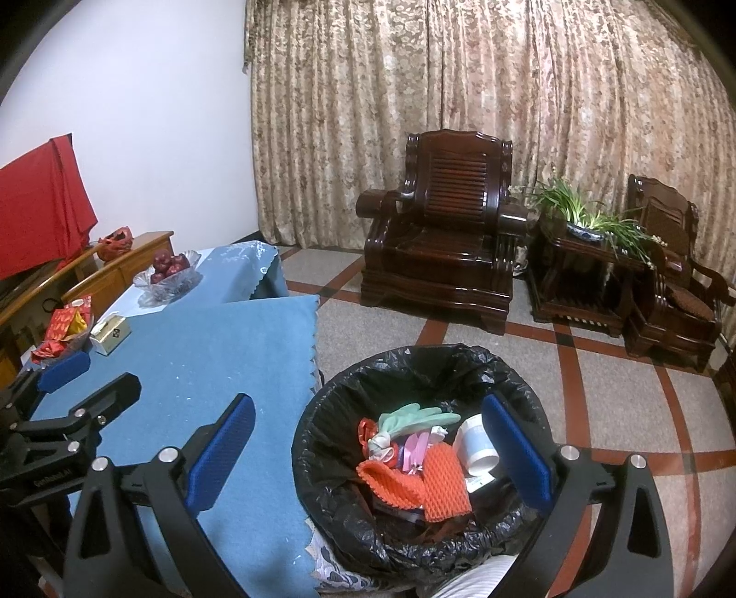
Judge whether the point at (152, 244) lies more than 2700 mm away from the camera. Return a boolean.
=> false
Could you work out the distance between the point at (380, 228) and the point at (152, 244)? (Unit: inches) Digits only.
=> 52.3
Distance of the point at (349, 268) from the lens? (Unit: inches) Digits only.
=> 80.4
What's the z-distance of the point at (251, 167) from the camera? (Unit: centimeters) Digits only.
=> 230.0
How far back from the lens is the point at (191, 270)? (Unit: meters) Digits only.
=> 0.759
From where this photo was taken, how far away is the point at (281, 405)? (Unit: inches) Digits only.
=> 16.3
